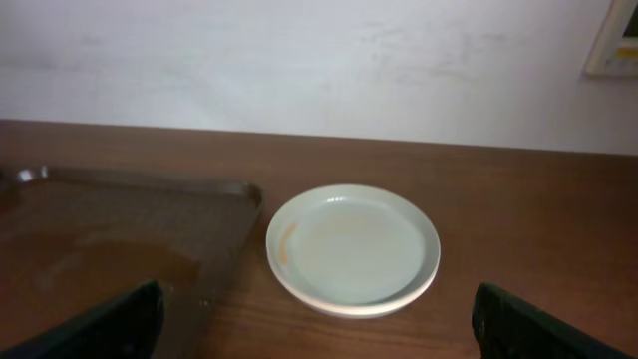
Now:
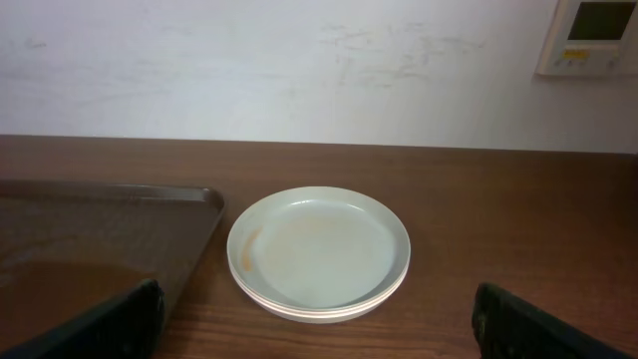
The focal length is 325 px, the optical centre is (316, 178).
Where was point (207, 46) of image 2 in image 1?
[247, 42]
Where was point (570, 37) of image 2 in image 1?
[625, 34]
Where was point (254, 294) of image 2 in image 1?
[290, 287]
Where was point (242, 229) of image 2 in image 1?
[279, 224]
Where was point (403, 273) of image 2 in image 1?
[432, 275]
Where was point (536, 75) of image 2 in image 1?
[584, 74]
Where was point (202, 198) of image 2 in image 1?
[241, 192]
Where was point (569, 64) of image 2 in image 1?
[623, 63]
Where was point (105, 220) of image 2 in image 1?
[155, 209]
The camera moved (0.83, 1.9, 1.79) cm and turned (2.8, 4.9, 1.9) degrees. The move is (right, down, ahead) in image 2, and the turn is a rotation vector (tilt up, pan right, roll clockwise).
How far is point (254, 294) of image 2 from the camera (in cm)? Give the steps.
Same point in image 1: (290, 287)
Lens distortion: small
Corrected for the turn = (290, 287) rotated by (-2.8, -4.9, -1.9) degrees = (265, 308)
Disparity in y = 308 - 294 = 14 px
Pixels from centre = 308 - 178 = 130 px
Depth = (focal length * move down - pixels from centre * move ahead) / disparity = (325 * 1.9 - 130 * 1.79) / 14 = (617.5 - 232.7) / 14 = 384.8 / 14 = 27.5 cm
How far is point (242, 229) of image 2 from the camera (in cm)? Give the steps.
Same point in image 1: (279, 224)
Lens distortion: small
Corrected for the turn = (279, 224) rotated by (-2.8, -4.9, -1.9) degrees = (252, 243)
Disparity in y = 243 - 229 = 14 px
Pixels from centre = 243 - 178 = 65 px
Depth = (focal length * move down - pixels from centre * move ahead) / disparity = (325 * 1.9 - 65 * 1.79) / 14 = (617.5 - 116.35) / 14 = 501.15 / 14 = 35.8 cm
